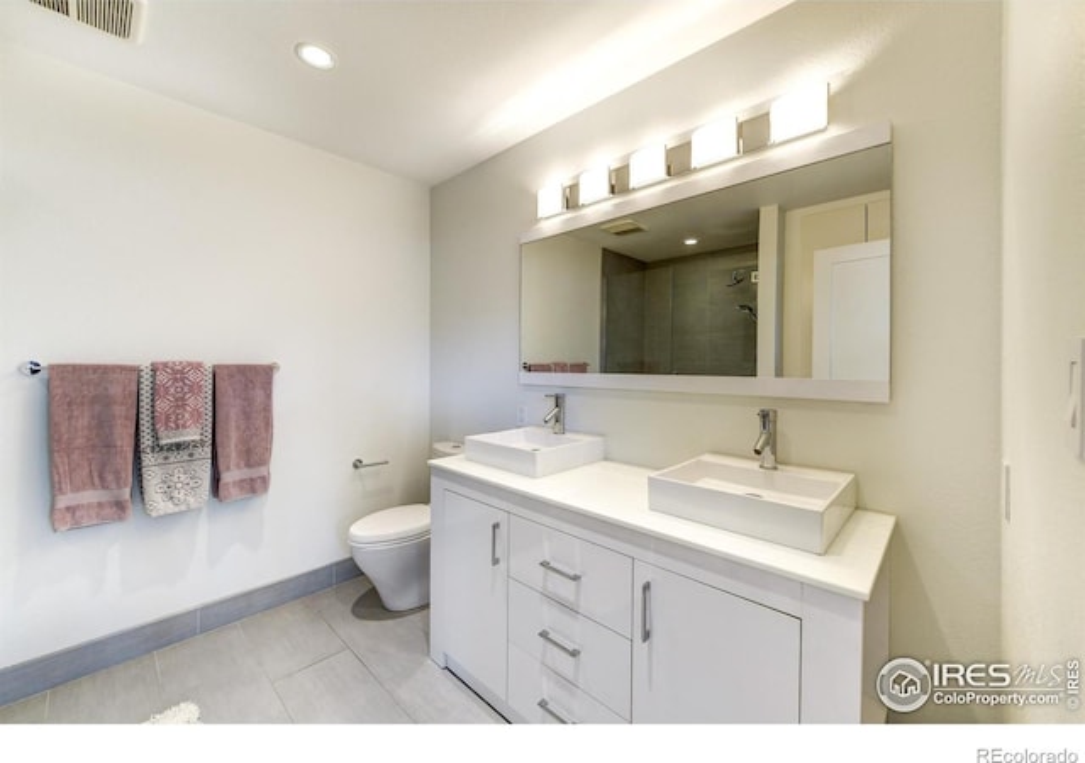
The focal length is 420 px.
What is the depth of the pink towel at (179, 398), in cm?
183.8
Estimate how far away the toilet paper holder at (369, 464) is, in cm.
253.1
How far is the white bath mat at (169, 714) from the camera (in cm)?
151.8
